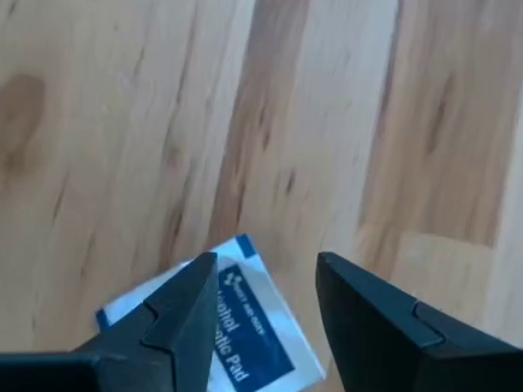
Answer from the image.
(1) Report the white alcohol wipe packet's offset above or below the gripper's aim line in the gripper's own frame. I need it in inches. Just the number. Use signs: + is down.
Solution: +1.3
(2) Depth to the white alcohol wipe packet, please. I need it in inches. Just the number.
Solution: 4.6
